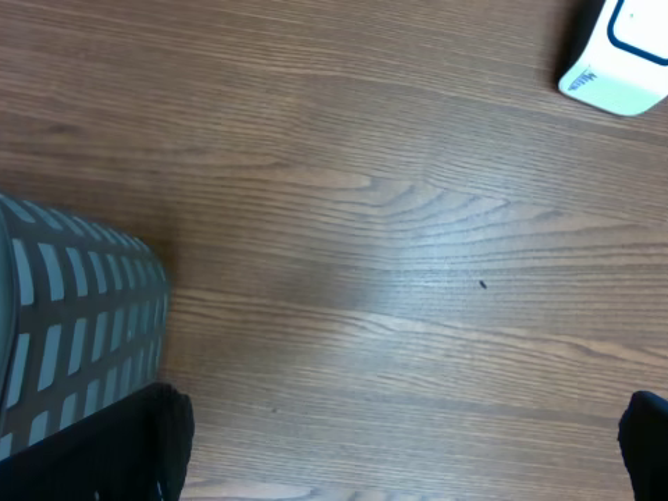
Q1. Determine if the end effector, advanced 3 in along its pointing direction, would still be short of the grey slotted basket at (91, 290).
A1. Yes.

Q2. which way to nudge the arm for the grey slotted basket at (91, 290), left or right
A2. Left.

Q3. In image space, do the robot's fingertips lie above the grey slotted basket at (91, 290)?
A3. No.

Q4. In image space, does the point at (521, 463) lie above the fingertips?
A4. No.

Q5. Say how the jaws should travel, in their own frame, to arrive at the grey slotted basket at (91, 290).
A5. Left 6.0 in, down 1.6 in and forward 4.6 in.

